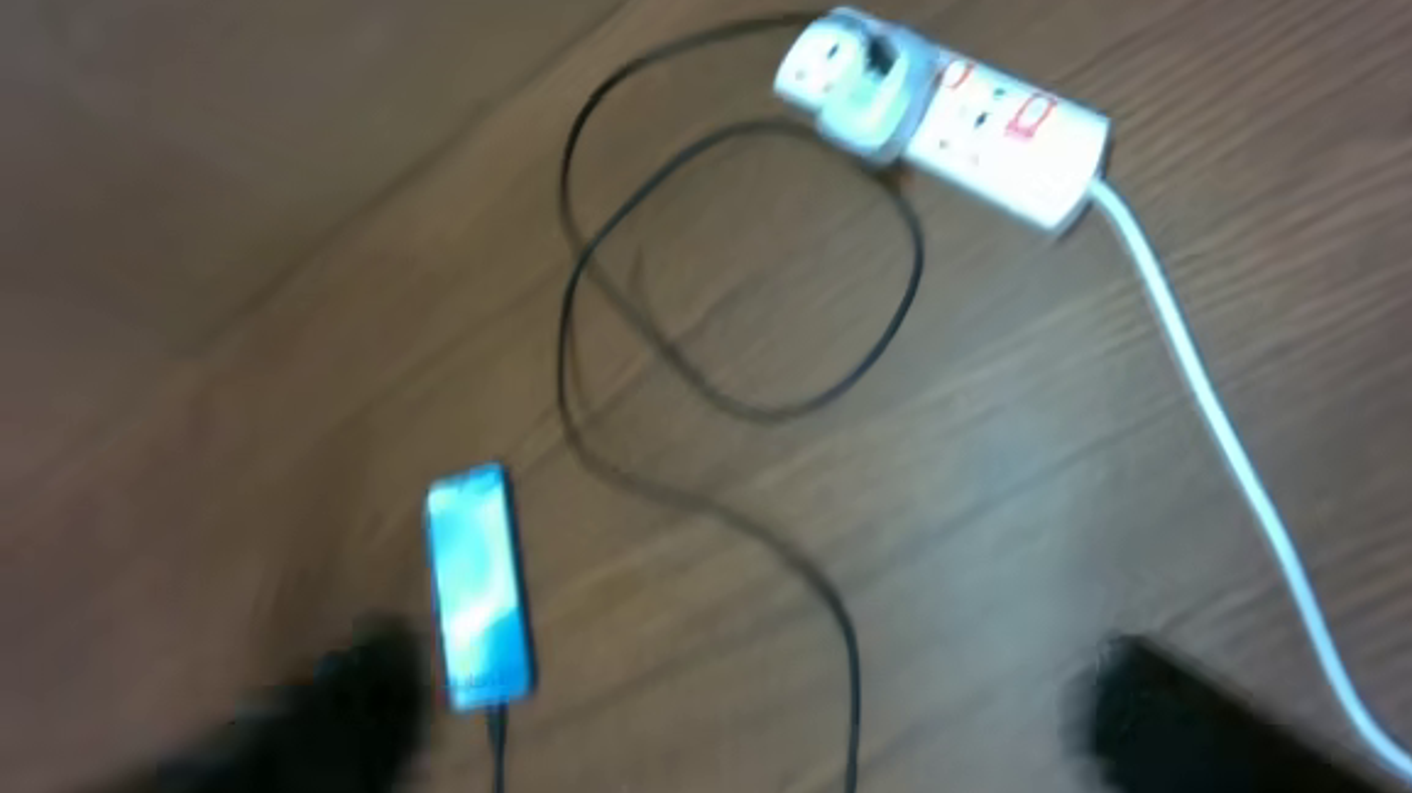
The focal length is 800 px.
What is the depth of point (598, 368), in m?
0.556
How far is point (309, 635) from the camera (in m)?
0.627
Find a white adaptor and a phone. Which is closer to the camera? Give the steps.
White adaptor: at (906, 101), depth ≈ 43.8 cm
Phone: at (471, 524), depth ≈ 56.8 cm
Comparison: 43.8 < 56.8
Answer: white adaptor
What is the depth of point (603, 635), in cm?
52.0
